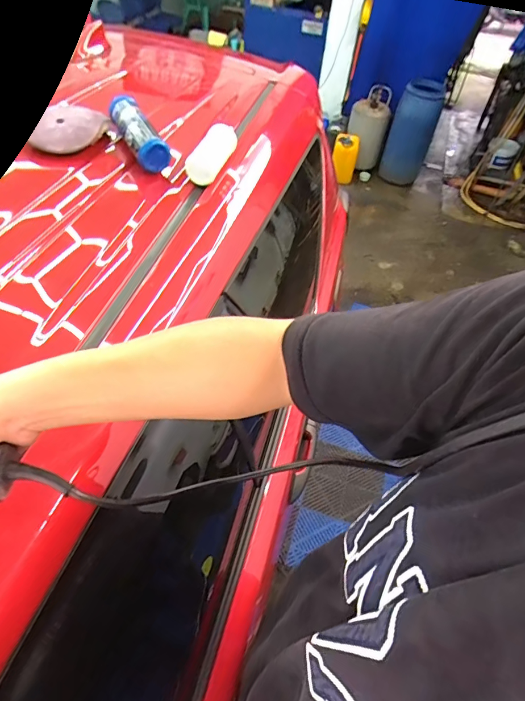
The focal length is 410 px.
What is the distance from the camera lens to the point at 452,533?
0.653ft

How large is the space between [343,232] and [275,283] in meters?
1.058

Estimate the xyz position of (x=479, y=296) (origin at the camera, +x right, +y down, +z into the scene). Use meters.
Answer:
(0.127, -0.031, 0.242)

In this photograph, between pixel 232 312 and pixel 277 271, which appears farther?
pixel 277 271

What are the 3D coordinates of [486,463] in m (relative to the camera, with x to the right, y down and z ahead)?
(0.109, 0.055, 0.202)

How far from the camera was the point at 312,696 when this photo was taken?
0.818 feet

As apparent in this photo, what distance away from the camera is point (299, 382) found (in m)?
0.342

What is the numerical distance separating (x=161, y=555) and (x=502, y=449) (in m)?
0.805

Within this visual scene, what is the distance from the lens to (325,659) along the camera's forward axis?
23.8 centimetres

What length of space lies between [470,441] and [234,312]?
557 millimetres

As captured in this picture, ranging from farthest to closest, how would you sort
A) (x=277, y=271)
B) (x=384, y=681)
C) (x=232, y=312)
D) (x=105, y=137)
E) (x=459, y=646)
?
(x=277, y=271)
(x=105, y=137)
(x=232, y=312)
(x=384, y=681)
(x=459, y=646)

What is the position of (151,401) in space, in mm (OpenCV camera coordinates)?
(-95, 44, 354)

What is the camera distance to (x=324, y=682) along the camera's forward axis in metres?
0.239

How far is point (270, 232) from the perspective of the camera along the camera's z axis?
8.869 ft

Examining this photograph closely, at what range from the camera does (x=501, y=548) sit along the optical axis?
178 mm

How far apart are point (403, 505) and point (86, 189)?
2.913 ft

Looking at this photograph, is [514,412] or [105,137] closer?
[514,412]

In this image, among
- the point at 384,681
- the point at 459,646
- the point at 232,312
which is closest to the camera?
the point at 459,646

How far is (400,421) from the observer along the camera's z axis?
11.25 inches

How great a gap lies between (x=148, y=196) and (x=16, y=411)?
635 millimetres

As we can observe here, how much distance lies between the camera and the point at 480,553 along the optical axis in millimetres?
185

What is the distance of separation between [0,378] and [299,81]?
5.006 feet

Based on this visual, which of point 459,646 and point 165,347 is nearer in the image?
point 459,646
